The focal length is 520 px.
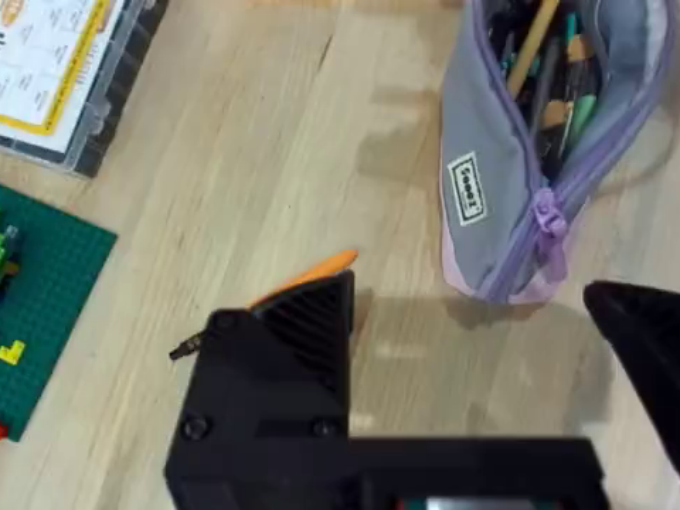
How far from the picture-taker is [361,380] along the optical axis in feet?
1.12

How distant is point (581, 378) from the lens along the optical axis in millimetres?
321

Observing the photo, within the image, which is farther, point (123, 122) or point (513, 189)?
point (123, 122)

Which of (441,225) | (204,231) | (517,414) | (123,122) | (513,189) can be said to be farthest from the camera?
(123,122)

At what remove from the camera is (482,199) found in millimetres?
291

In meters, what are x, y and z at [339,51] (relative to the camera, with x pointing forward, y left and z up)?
(0.388, 0.000, 0.152)

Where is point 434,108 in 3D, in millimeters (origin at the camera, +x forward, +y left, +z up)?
(369, -68, 105)

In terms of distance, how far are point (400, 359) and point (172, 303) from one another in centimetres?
16.6

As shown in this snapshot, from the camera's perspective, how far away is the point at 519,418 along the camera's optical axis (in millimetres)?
322

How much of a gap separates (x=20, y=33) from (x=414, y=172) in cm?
30.6

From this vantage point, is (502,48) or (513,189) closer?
(513,189)

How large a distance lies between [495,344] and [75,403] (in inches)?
11.53

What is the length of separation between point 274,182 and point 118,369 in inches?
6.78

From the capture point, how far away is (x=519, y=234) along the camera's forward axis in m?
0.27

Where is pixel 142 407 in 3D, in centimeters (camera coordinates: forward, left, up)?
(36.0, 13.7, -10.5)

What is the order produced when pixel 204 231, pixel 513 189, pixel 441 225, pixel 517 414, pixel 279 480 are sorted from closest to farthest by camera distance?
pixel 279 480, pixel 513 189, pixel 517 414, pixel 441 225, pixel 204 231

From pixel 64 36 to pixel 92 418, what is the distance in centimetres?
27.5

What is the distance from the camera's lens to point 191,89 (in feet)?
1.31

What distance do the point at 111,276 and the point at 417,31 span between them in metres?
0.29

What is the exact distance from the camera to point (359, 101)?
0.38m

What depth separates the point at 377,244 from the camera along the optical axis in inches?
14.04

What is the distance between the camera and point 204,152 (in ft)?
1.28
